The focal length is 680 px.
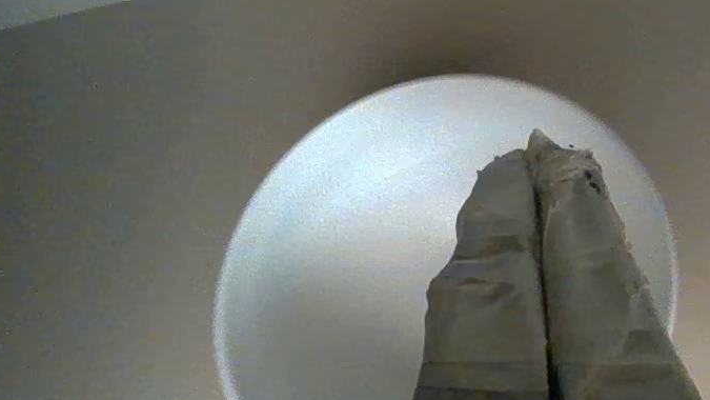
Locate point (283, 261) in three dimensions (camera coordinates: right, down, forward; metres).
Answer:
(-0.021, 0.019, 0.211)

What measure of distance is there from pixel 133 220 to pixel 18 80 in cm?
12.0

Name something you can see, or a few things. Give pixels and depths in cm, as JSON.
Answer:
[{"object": "brown shelf", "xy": [64, 192], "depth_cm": 32.1}, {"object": "dish", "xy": [350, 297], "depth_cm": 21.5}]

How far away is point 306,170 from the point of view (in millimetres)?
210

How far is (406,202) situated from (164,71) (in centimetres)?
16.2

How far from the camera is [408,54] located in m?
0.287

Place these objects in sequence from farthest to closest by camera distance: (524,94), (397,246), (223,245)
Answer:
(223,245) → (397,246) → (524,94)

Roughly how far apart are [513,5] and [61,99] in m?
0.218

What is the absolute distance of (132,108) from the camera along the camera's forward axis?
0.331 metres

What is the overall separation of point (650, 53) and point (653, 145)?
0.042 metres

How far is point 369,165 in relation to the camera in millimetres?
222

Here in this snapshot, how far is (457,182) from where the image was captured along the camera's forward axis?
0.728 ft

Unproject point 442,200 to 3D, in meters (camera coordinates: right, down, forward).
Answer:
(0.029, 0.000, 0.224)

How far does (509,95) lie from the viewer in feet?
0.643

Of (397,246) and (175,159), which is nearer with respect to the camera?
(397,246)

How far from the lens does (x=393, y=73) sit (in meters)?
0.285

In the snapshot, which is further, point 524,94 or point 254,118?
point 254,118

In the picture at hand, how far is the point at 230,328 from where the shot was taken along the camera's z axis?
0.631ft
